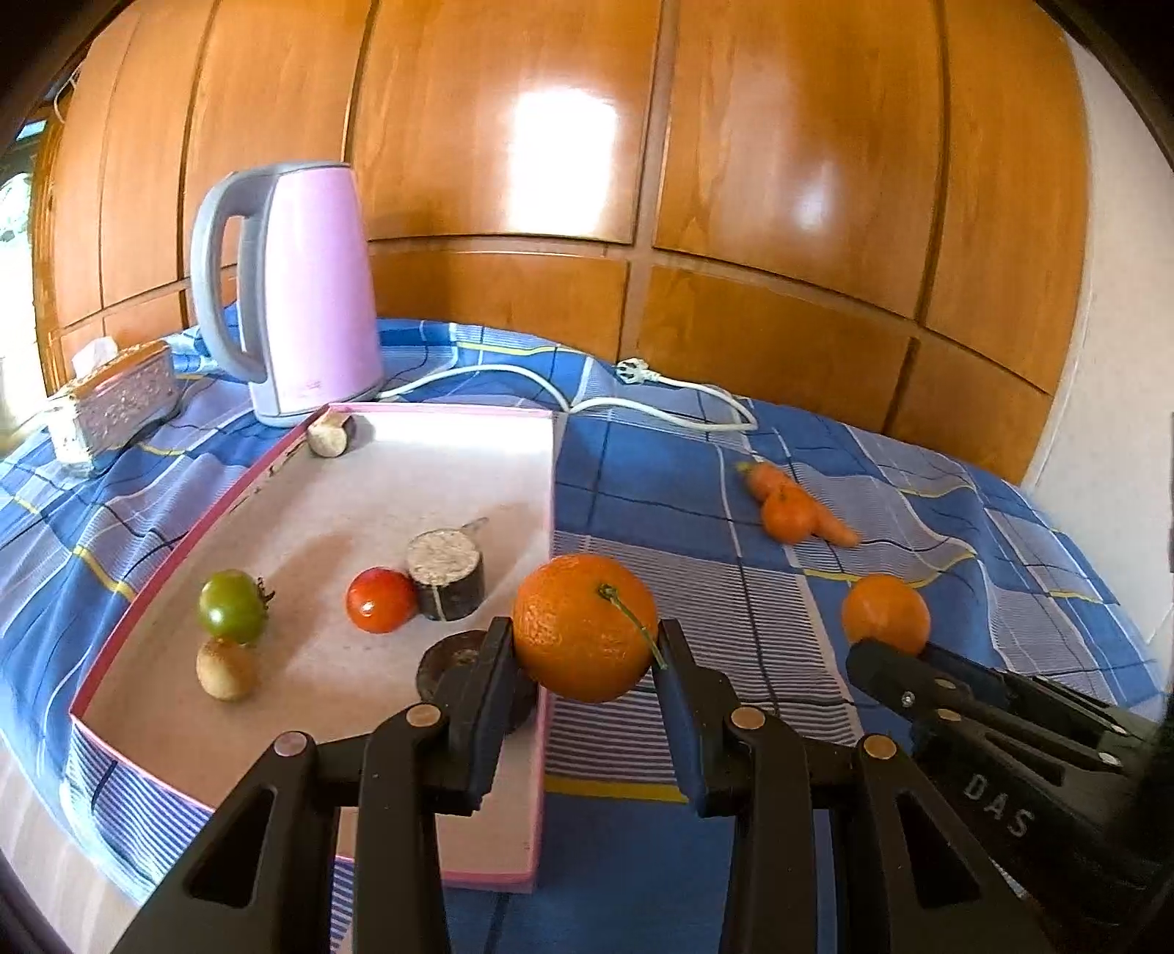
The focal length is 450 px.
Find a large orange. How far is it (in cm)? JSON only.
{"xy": [580, 617], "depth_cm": 10.3}
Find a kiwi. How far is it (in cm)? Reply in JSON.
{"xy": [226, 668], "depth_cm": 12.1}
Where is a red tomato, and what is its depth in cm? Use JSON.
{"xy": [380, 600], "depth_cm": 16.6}
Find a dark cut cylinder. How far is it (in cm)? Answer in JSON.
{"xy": [446, 567], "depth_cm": 18.1}
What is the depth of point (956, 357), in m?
0.449
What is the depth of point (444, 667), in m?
0.143
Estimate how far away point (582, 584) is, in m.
0.107
